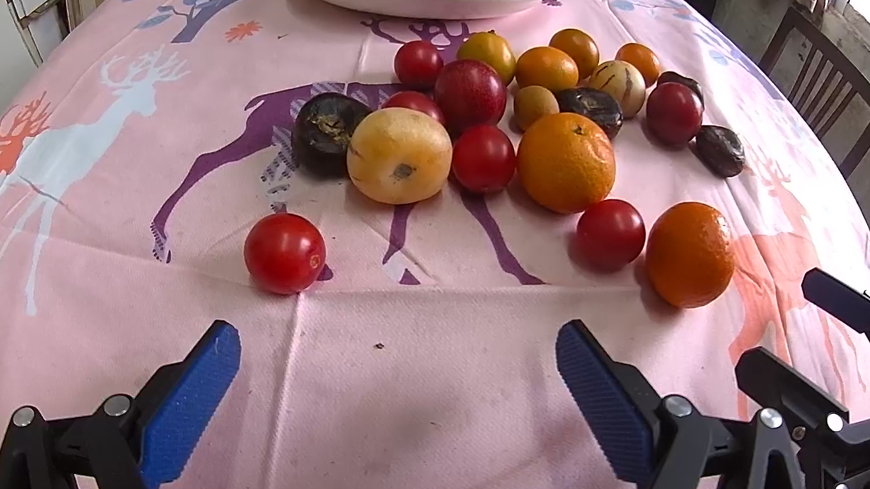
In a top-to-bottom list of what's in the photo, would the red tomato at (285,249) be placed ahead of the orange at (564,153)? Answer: No
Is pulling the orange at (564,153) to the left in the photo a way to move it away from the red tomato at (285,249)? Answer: No
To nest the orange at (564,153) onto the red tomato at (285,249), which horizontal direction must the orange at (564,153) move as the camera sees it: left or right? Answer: Left
